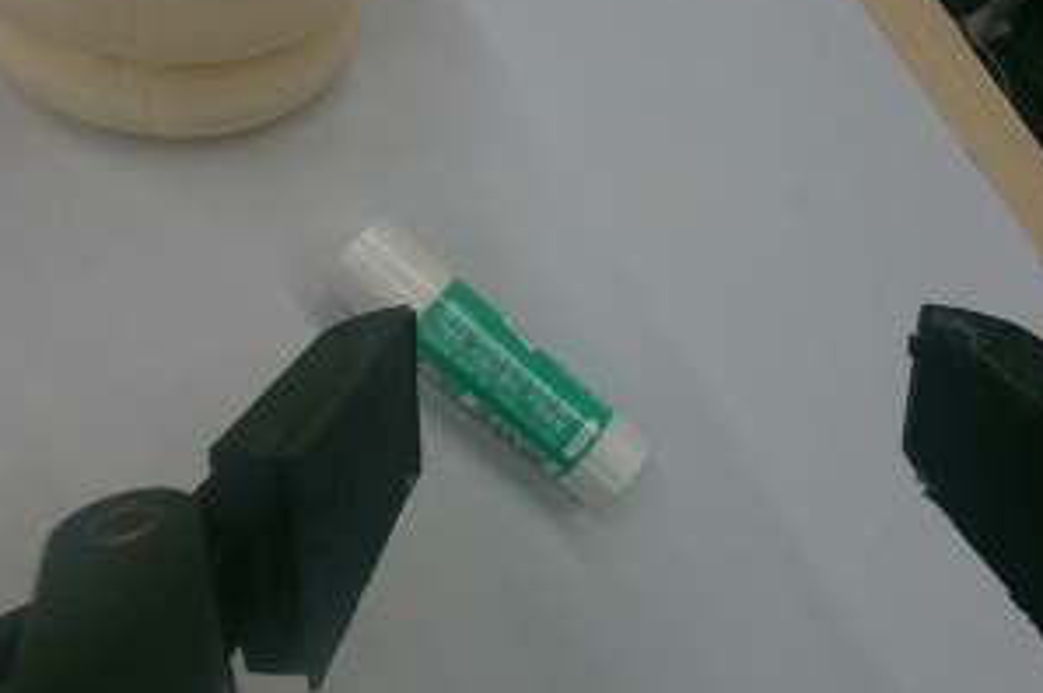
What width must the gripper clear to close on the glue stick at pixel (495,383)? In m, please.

0.023 m

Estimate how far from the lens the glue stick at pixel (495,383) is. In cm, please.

19.7 cm

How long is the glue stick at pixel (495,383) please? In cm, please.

9.5 cm

